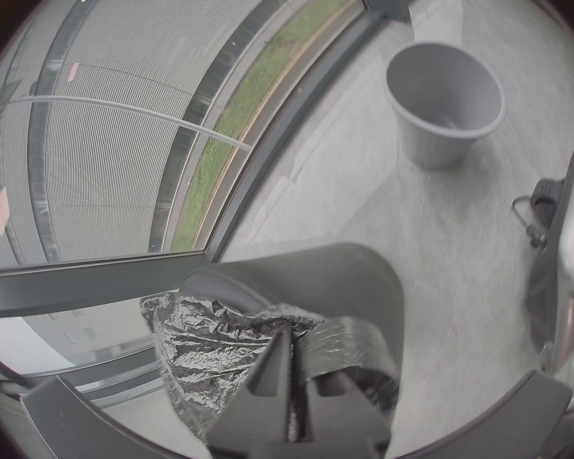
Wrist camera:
Q1. Does the camera see point (423, 179) at a greater distance than point (270, 116)? (Y/N)
A1. N

Q2. how far away is point (244, 137) from point (423, 179)
No need to be exact. Reply in plain English.
A2. The distance is about 0.60 m.

Q3. distance camera point (162, 121)
No need to be exact. Reply in plain English.
A3. Close to 0.37 m.

Q4. Estimate the distance that separates point (301, 138) and point (430, 347). No need to be exact. Reply in plain English.
A4. Estimated: 0.81 m.

